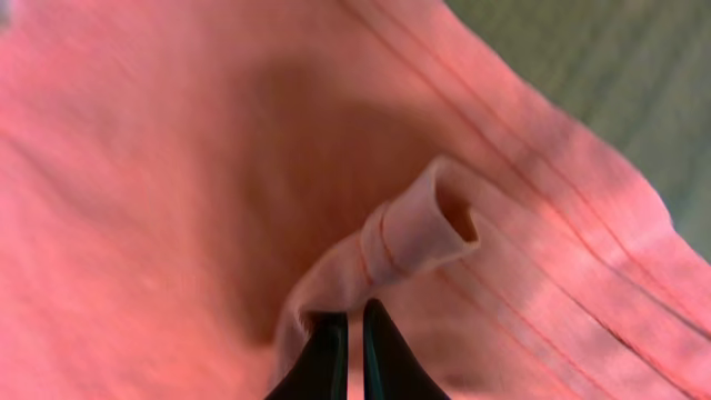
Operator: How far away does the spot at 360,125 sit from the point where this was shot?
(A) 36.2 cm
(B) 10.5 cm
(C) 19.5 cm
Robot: B
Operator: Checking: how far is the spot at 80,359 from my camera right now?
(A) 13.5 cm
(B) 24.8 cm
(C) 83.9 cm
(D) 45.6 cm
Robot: A
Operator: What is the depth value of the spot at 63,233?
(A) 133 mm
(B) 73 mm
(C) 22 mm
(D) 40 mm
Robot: A
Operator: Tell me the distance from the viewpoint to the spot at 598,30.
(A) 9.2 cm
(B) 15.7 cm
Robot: A
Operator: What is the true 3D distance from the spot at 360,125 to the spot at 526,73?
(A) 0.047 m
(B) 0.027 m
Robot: A
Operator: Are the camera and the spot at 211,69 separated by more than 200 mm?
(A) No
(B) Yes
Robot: A
